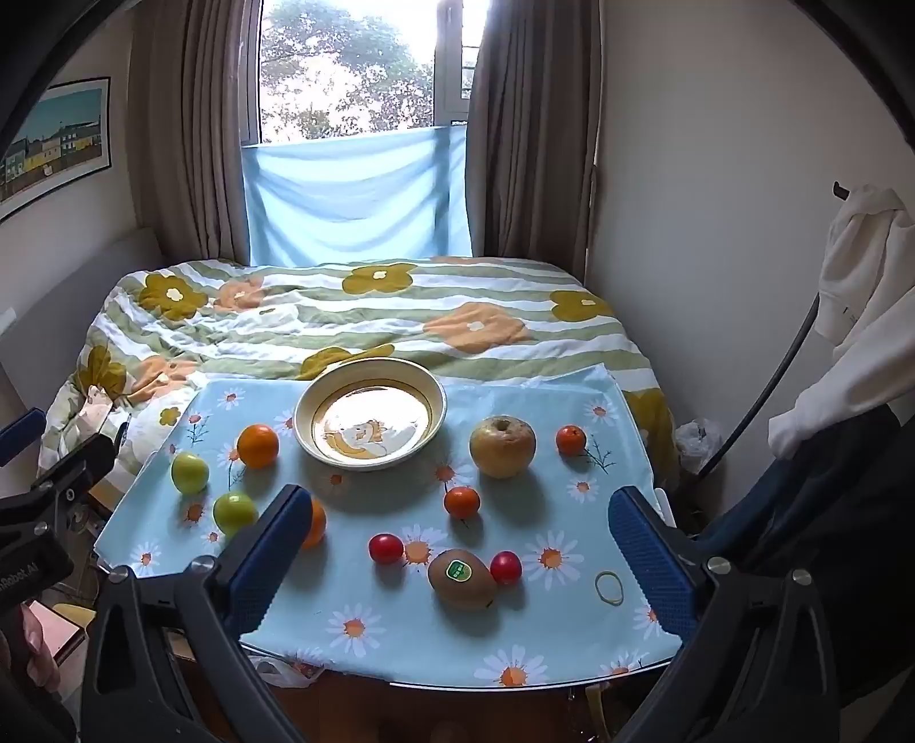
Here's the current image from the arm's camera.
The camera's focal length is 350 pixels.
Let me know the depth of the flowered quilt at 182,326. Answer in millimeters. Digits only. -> 954
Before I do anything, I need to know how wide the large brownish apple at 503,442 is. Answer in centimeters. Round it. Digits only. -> 7
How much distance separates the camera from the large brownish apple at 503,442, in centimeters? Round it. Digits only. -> 36
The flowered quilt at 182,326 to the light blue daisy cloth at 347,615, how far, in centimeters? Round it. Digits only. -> 120
